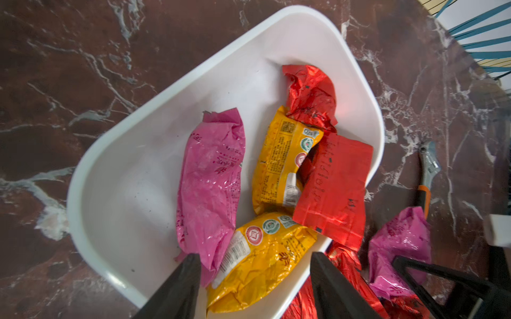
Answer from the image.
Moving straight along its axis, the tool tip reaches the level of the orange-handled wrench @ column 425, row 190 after 190 millimeters.
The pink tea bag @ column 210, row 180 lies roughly 62 millimeters from the fingertips.
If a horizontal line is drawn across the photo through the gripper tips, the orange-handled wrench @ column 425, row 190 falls above it.
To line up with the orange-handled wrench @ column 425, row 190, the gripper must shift right.
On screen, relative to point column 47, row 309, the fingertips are higher.
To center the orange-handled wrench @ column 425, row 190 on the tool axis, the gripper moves 295 millimeters right and 98 millimeters down.
